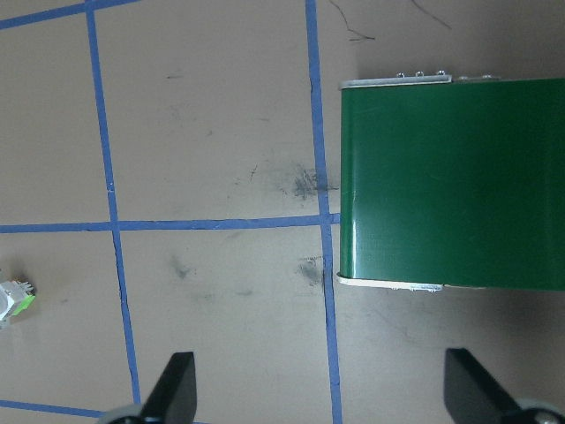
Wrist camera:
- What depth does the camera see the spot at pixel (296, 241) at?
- about 41 cm
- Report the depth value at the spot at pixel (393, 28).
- about 37 cm
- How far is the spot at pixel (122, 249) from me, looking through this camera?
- about 47 cm
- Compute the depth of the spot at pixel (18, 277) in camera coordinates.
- about 52 cm
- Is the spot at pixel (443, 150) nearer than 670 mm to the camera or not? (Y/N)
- Y
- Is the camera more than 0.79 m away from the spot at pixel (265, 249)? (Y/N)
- N
